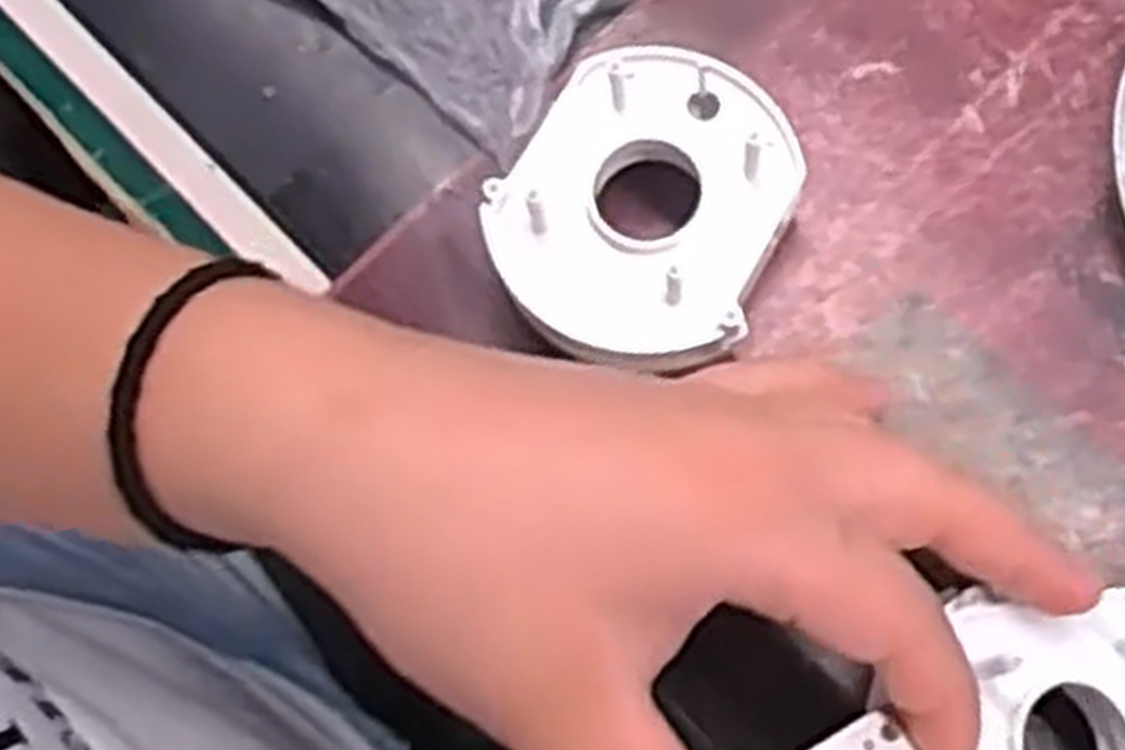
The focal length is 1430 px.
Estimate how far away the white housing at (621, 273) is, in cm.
32.8
